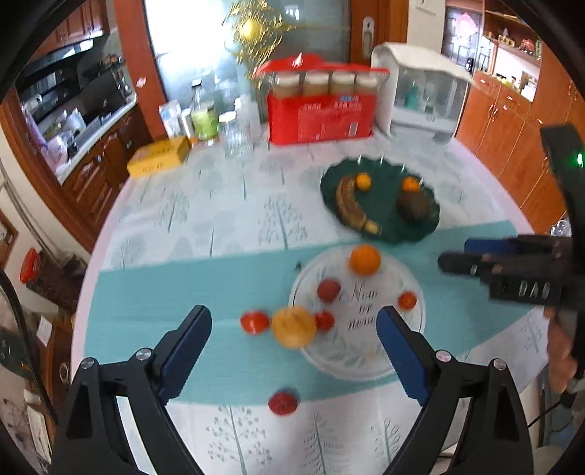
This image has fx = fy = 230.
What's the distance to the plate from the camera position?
That's 39.9 cm.
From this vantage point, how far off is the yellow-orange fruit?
23.8 cm or so.
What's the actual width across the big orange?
Maybe 4.8 cm.
